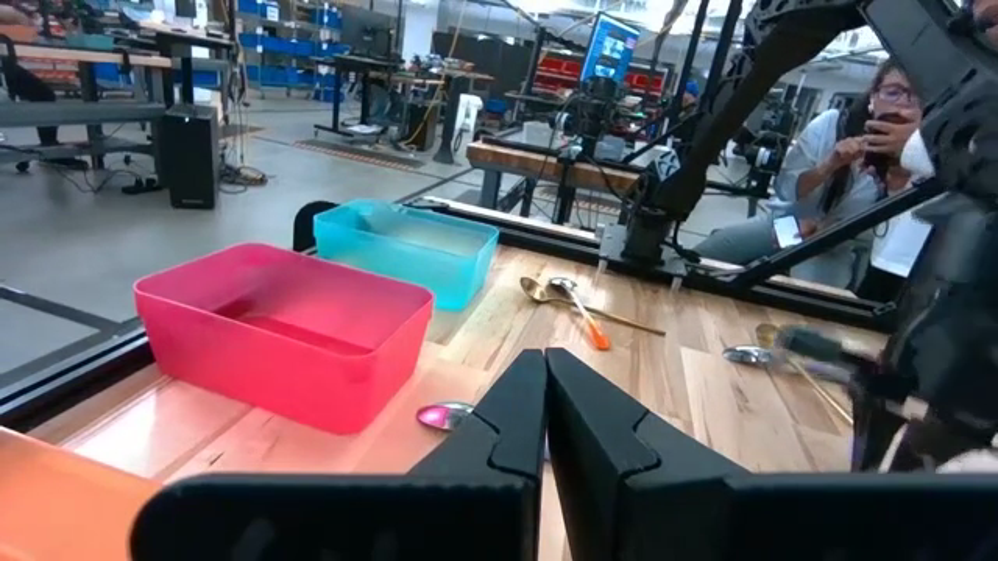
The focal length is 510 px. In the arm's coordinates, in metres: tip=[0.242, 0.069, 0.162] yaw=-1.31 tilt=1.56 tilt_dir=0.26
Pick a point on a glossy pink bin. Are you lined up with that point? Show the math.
Glossy pink bin: pixel (275, 349)
Going straight down, the gripper lands: below the picture
Error right in the picture ≈ -0.139 m
Error up in the picture ≈ 0.187 m
Picture right, in the arm's axes = (cos(yaw), sin(yaw)) = (cos(-1.31), sin(-1.31)) = (0.258, -0.966)
Picture up, in the arm's axes = (-sin(yaw), cos(yaw)) = (0.966, 0.258)
Move = error right * picture right + error up * picture up = -0.139 * (0.258, -0.966) + 0.187 * (0.966, 0.258) = (0.145, 0.183) m
New position = tip + move = (0.242, 0.069) + (0.145, 0.183) = (0.387, 0.252) m
Distance to move = sqrt(0.145^2 + 0.183^2) = 0.233 m
Lined up (within 0.02 m)? 0.233 >= 0.02, so no
